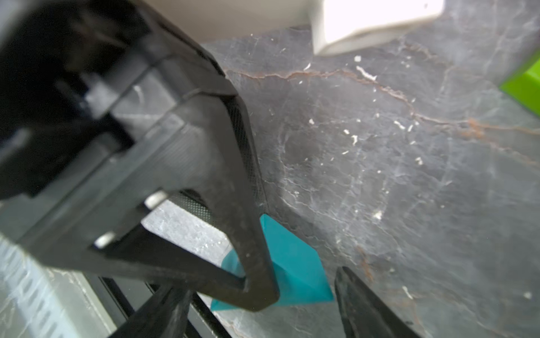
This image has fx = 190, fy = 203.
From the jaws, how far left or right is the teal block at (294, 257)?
1.3cm to the right.

